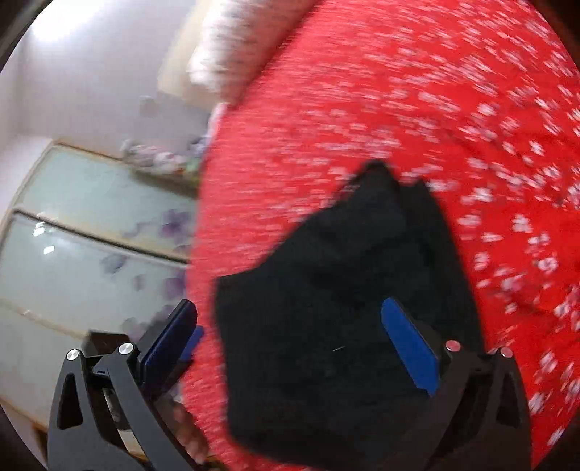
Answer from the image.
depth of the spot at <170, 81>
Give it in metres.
Roughly 1.23 m.

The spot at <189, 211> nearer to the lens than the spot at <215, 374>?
no

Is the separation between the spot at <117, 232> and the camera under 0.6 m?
no

